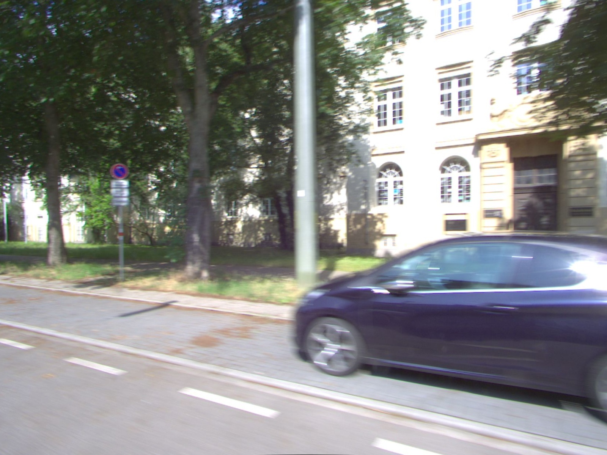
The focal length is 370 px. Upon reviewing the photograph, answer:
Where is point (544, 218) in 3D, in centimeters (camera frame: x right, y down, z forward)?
(1079, -37, 1660)

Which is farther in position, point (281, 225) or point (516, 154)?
point (281, 225)

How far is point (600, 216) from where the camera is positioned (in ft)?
49.8

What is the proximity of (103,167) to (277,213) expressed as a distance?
14.7 m

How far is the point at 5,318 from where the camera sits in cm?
687

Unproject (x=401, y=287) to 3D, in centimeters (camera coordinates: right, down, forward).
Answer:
(91, 54, 347)

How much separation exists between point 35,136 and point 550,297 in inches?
642

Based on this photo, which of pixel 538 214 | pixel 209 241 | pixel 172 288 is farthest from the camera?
pixel 538 214

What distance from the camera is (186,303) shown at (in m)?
7.67

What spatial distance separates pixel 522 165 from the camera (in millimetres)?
17113

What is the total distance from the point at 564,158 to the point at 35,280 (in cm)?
2046

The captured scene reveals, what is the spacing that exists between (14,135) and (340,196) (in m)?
19.6

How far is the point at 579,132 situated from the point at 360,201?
39.7 ft

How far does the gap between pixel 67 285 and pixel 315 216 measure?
7.20 m

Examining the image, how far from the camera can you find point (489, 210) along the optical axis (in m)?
16.9

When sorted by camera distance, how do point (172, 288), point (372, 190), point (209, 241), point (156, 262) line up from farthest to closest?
point (372, 190)
point (156, 262)
point (209, 241)
point (172, 288)

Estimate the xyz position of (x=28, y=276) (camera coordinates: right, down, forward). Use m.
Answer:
(-9.06, 1.57, 12.28)

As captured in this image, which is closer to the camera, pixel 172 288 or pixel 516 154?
pixel 172 288

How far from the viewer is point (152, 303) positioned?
784cm

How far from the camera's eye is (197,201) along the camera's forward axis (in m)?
10.2

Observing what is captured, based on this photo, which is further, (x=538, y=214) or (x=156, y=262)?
(x=538, y=214)

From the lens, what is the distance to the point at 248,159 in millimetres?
20955

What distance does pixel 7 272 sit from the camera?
528 inches
